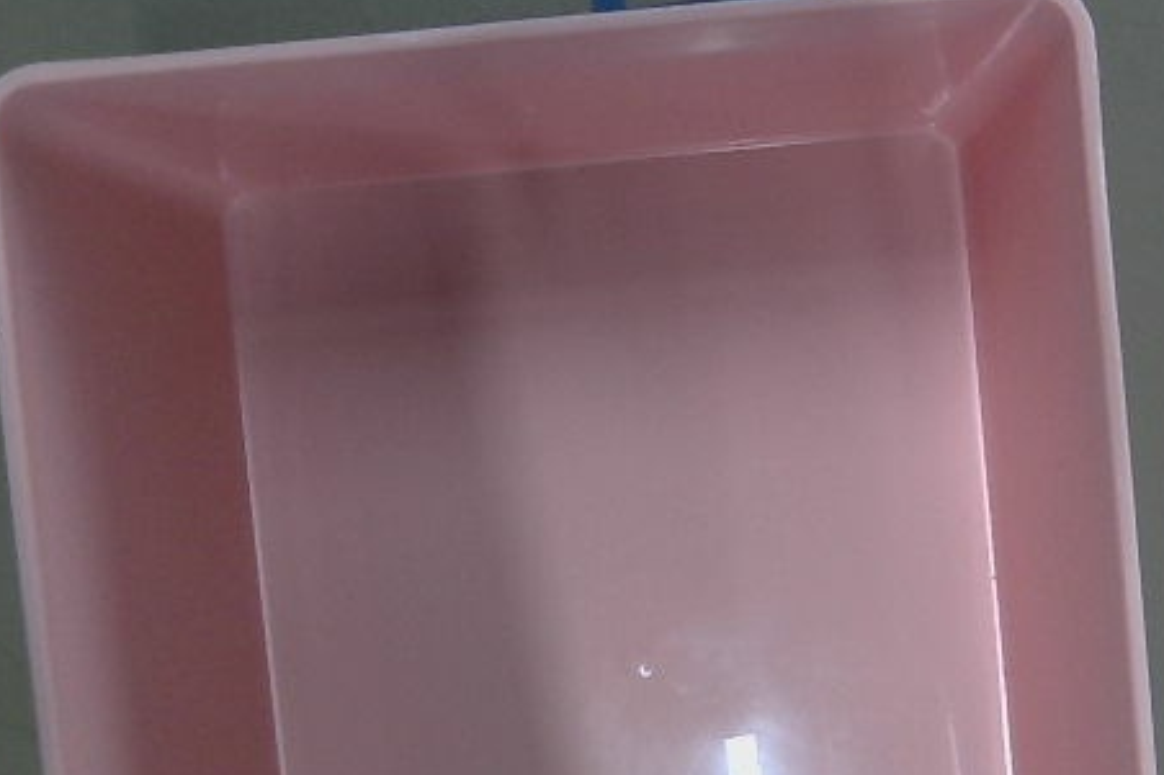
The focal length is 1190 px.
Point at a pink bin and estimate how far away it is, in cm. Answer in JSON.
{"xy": [570, 446], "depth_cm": 36.2}
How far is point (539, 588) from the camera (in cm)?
36.3
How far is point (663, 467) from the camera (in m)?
0.362
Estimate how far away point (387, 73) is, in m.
0.274
